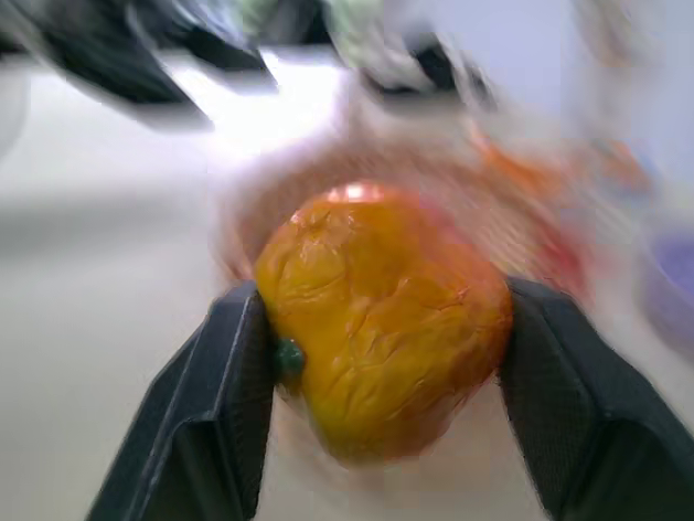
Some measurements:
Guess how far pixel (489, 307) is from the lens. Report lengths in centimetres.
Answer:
~7.8 centimetres
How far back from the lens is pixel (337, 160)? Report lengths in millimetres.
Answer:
~298 millimetres
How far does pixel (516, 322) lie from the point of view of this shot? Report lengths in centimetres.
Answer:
~8.0 centimetres
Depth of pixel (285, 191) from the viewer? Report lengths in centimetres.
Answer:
~27.5 centimetres
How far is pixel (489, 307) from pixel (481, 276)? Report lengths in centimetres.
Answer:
~0.7 centimetres
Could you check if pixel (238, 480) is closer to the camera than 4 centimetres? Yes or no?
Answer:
No
